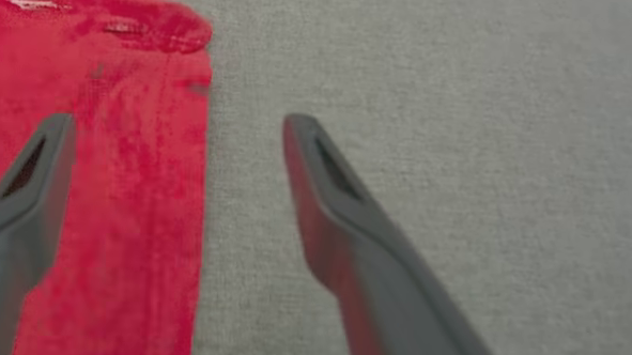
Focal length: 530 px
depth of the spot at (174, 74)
8 inches.
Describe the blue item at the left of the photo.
The item at the left is red rather than blue, and it has a flat, slightly streaky surface.
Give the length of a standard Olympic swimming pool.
50 metres
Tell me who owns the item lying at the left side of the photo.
I can't tell who owns it from the photo.
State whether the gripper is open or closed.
The gripper is open, with a wide gap between its two fingers.
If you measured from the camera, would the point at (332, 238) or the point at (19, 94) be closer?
The point at (332, 238).
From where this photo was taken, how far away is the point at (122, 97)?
7 inches.
